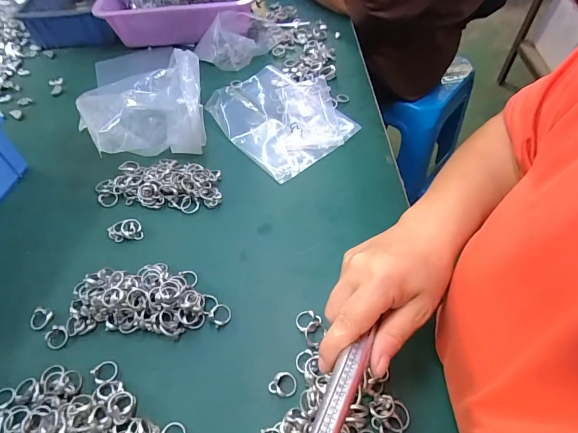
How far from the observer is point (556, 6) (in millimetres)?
1320

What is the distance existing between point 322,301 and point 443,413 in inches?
5.39

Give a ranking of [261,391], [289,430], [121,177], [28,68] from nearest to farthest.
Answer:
[289,430], [261,391], [121,177], [28,68]

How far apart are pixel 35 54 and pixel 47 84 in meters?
0.137

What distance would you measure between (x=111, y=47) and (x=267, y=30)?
0.314 meters

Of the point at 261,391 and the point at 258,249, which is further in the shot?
the point at 258,249

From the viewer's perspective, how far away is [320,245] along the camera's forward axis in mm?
417

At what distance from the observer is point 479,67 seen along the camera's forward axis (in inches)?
68.72

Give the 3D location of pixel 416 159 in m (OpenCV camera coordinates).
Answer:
(0.374, -0.167, 1.080)

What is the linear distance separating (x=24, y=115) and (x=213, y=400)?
0.590m

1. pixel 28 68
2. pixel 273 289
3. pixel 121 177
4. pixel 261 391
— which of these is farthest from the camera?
pixel 28 68

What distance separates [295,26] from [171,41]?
0.790ft

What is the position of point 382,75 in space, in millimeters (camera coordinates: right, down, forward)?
(200, -304, 790)

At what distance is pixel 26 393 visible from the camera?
1.045 feet

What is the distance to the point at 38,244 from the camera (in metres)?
0.431

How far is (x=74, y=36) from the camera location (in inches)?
27.85

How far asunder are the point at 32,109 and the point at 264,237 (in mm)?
507

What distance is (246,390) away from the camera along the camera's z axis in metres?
0.323

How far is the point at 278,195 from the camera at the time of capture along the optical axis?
1.536 ft

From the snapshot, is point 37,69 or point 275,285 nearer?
point 275,285

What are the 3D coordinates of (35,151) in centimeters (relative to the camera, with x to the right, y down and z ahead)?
(-39.7, -10.2, 54.7)

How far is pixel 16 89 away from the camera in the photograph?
643 mm

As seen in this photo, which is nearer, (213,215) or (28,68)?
(213,215)
